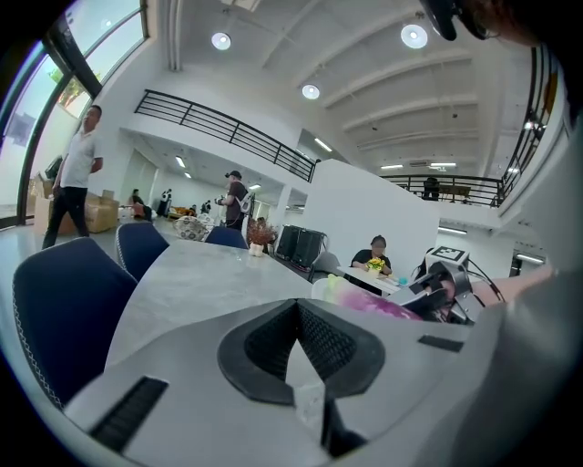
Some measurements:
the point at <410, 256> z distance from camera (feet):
6.9
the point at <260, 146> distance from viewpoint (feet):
12.7
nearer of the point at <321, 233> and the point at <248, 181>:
point at <321, 233>
